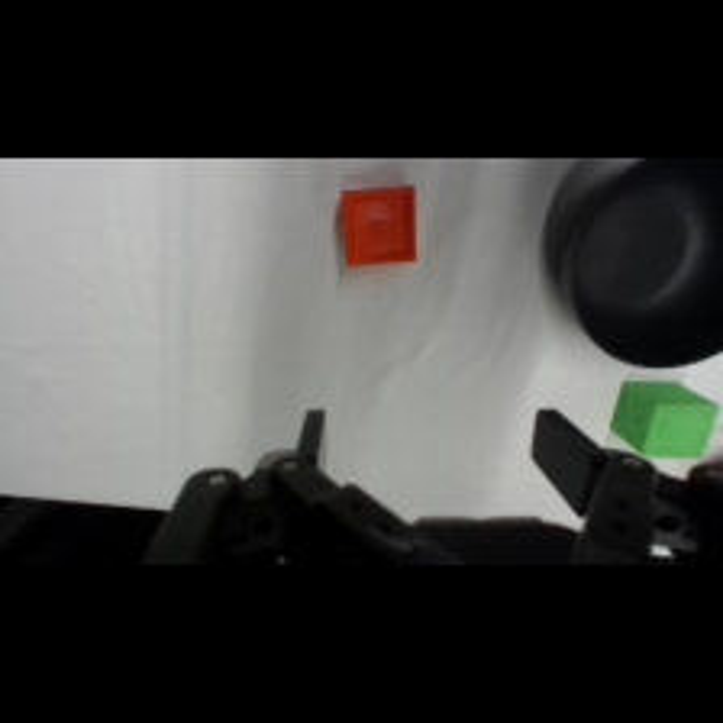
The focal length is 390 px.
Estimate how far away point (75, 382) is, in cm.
39.9
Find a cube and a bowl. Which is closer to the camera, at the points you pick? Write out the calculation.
Cube: pixel (379, 224), depth: about 29.9 cm
Bowl: pixel (643, 266), depth: about 35.5 cm
Depths: 29.9 < 35.5
Closer: cube
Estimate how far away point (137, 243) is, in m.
0.351
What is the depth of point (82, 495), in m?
0.446
